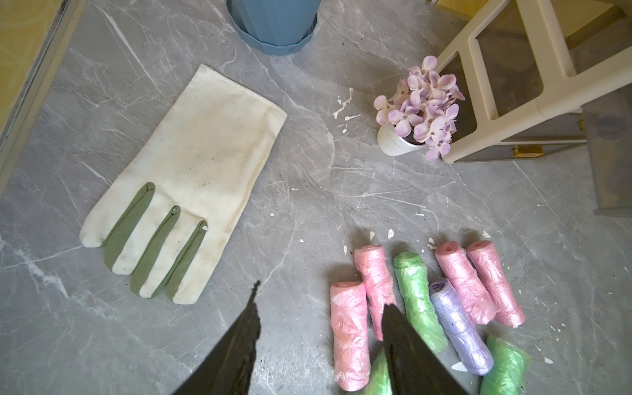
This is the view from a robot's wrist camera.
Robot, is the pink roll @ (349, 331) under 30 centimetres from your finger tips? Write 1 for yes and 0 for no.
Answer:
1
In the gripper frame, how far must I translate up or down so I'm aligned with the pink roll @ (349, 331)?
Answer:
down 15.4 centimetres
